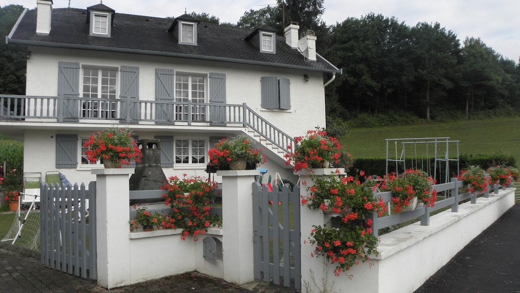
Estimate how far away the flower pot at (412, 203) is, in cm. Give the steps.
Endpoints: (402, 210), (417, 197)
Real span ~ 23.7 cm
Apparent span = sqrt((417 - 402)**2 + (210 - 197)**2) = 20 px
Focal length ~ 380 px
Distance from the camera = focal length * real span / apparent span = 380 * 23.7 / 20 = 450.3 cm
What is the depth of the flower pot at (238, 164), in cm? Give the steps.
Endpoints: (229, 164), (246, 164)
Real span ~ 22.3 cm
Apparent span = 246 - 229 = 17 px
Distance from the camera = focal length * real span / apparent span = 380 * 22.3 / 17 = 498.5 cm
